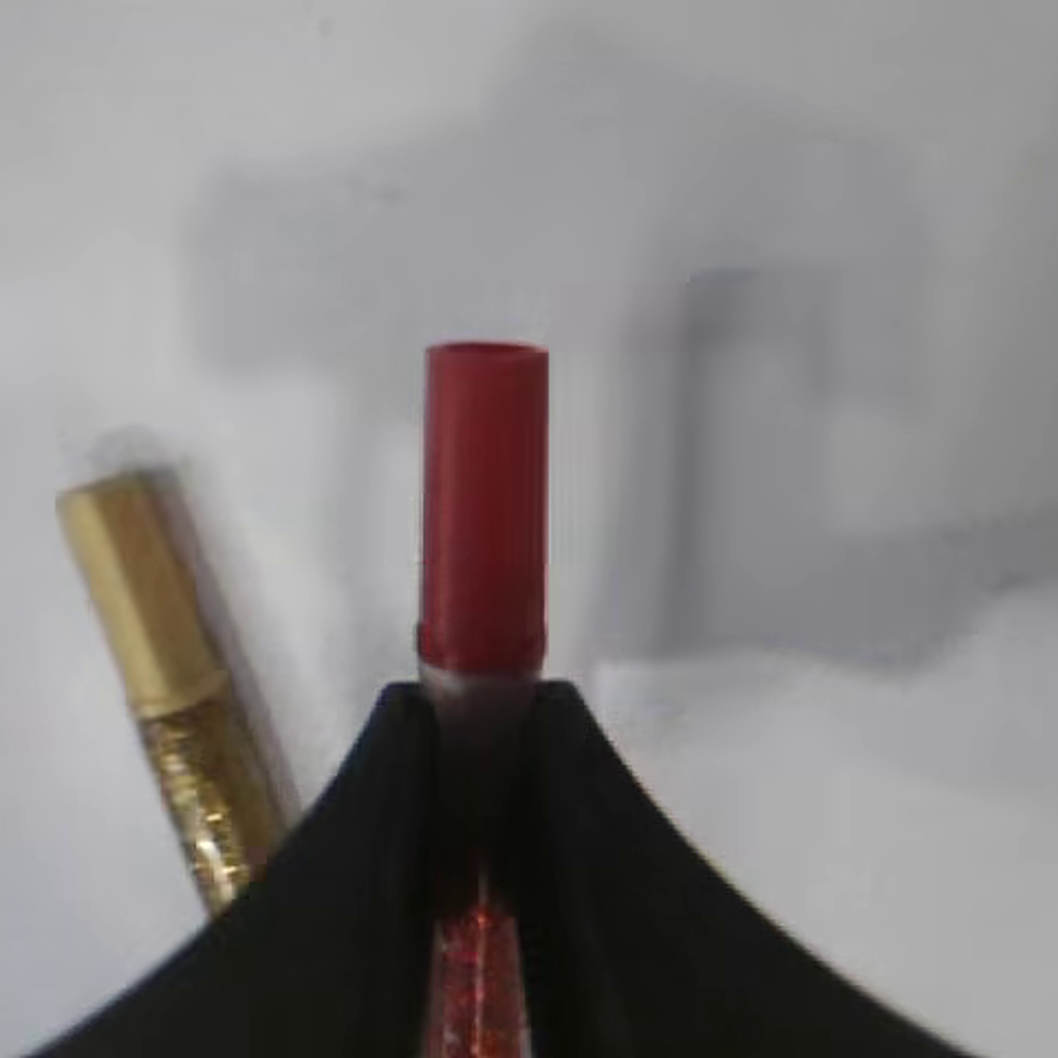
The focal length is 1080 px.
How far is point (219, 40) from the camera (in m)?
0.135
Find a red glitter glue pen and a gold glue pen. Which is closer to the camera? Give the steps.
Red glitter glue pen: pixel (486, 402), depth ≈ 10.2 cm
Gold glue pen: pixel (197, 737), depth ≈ 15.5 cm
Compare the depths: 10.2 < 15.5
Answer: red glitter glue pen
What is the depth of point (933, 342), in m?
0.122
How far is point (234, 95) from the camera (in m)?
0.137
